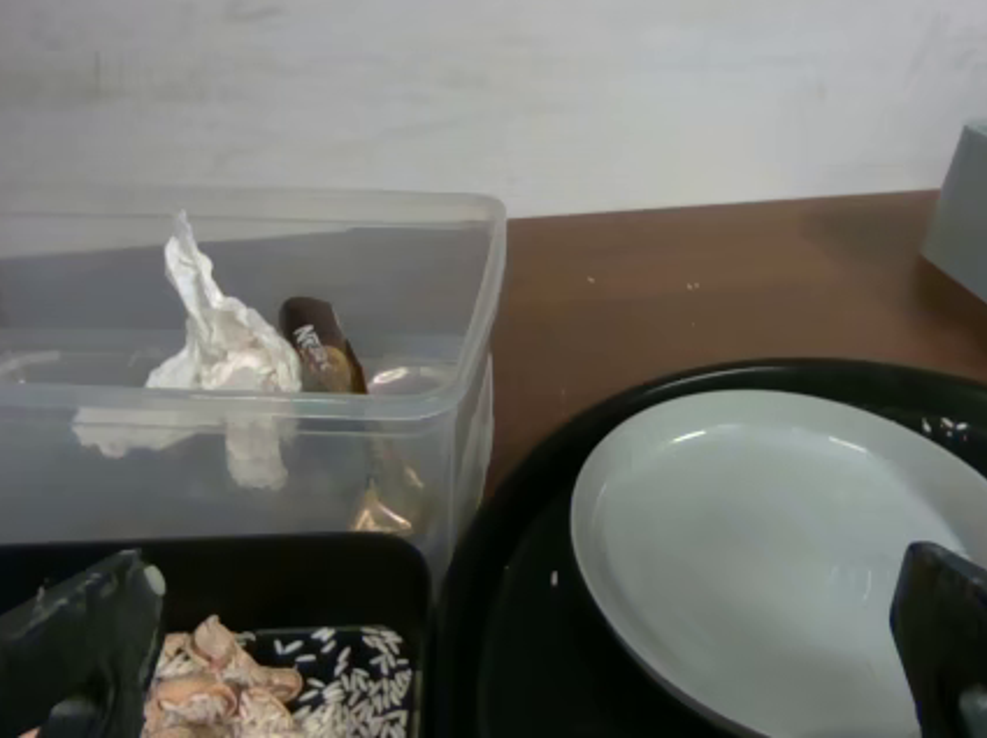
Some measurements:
Input: Give the horizontal offset in the image from the fingertips to the white tissue at (x=235, y=356).
A. 13.9 cm to the right
B. 13.9 cm to the left
Output: B
Input: Give the horizontal offset in the image from the fingertips to the plate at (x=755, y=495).
A. 10.2 cm to the left
B. 10.2 cm to the right
Output: B
Input: Determine the lateral and vertical displacement of the end effector required to align it with the shallow black tray at (x=535, y=669) in the gripper frame.
A. 0.1 cm to the right, 16.0 cm down
B. 0.1 cm to the right, 16.0 cm up
Output: A
Input: Give the depth of the plate relative to the camera.
A. 15.7 cm
B. 75.6 cm
C. 34.5 cm
Output: C
Input: Forward gap along the gripper's axis between gripper tips and the white tissue at (x=235, y=356)?
A. 38.5 cm
B. 23.7 cm
Output: B
